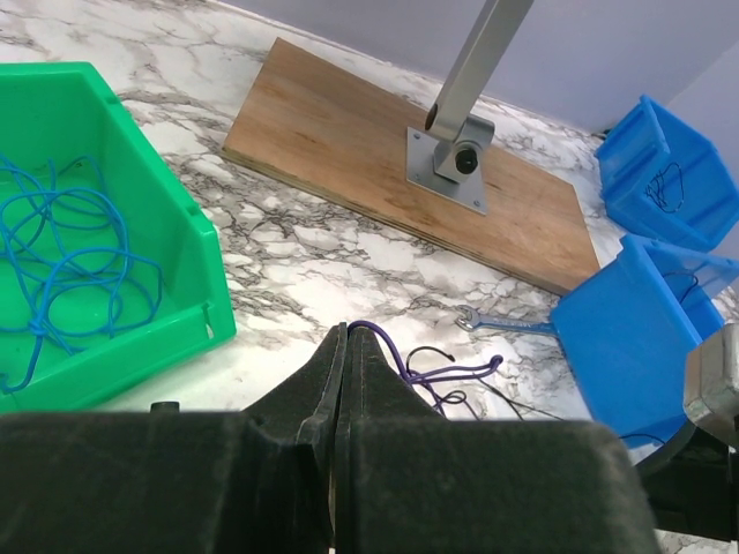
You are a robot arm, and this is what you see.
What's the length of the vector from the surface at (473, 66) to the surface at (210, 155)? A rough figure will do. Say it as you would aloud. Ten inches.
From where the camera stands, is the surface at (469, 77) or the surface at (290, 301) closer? The surface at (290, 301).
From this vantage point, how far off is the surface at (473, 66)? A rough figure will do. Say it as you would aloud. Sixteen inches.
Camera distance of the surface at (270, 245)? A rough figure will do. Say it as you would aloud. Fourteen inches.
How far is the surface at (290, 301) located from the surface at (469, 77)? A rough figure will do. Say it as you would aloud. Ten inches.
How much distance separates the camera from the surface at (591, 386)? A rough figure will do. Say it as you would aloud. Sixteen inches.
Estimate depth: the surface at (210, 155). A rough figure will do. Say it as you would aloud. Fifteen inches.
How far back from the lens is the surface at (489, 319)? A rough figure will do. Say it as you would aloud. Sixteen inches.
